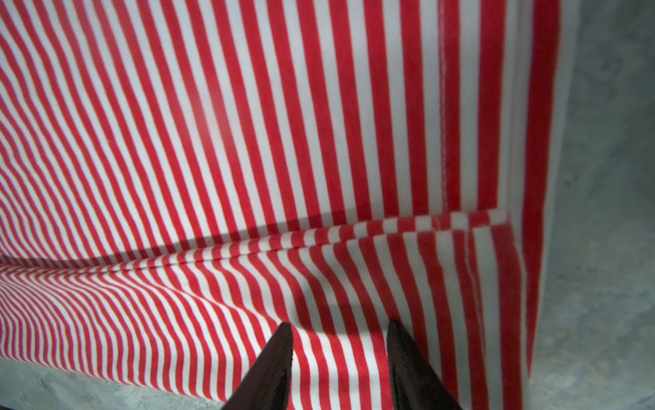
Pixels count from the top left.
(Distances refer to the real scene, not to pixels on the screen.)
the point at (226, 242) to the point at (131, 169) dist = 4.8 centimetres
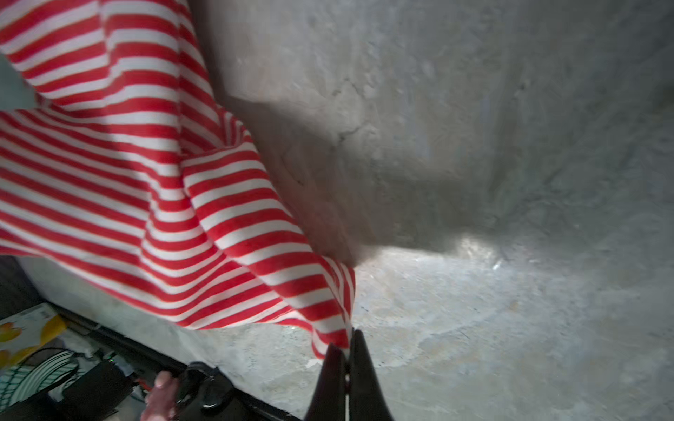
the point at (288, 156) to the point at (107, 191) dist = 8.7 centimetres
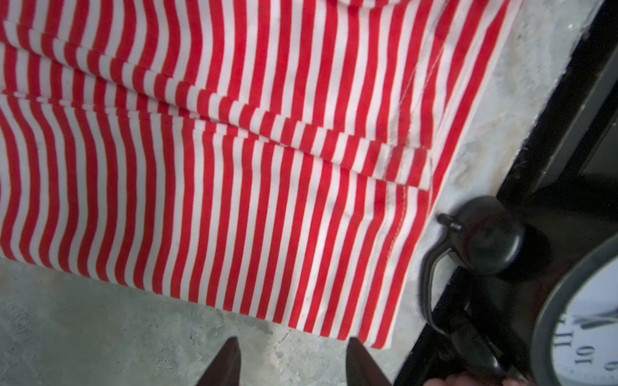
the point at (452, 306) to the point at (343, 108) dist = 12.2 centimetres
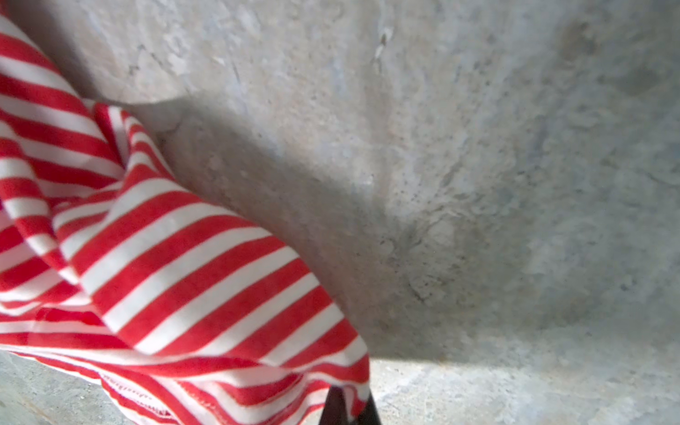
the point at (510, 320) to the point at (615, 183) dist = 4.1 centimetres
